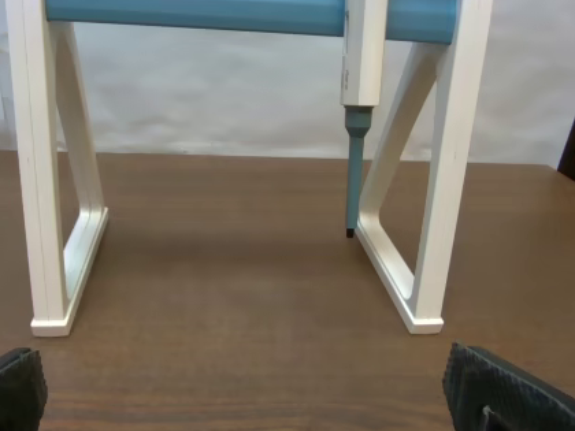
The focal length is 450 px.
Query: So how far away from us is the spot at (x=163, y=337) in this picture?
Result: 32.6 cm.
Query: The spot at (x=163, y=337) is how far from the spot at (x=184, y=89)?
Result: 35.8 cm.
Query: quick check: the spot at (x=221, y=311) or the spot at (x=318, y=226) closer to cam?
Result: The spot at (x=221, y=311).
Query: depth of the spot at (x=134, y=56)
Result: 54.4 cm.
Query: between the spot at (x=356, y=382) and the spot at (x=184, y=89) which is further from camera
Result: The spot at (x=184, y=89).
Query: Report the depth value at the spot at (x=108, y=361).
Result: 30.0 cm.
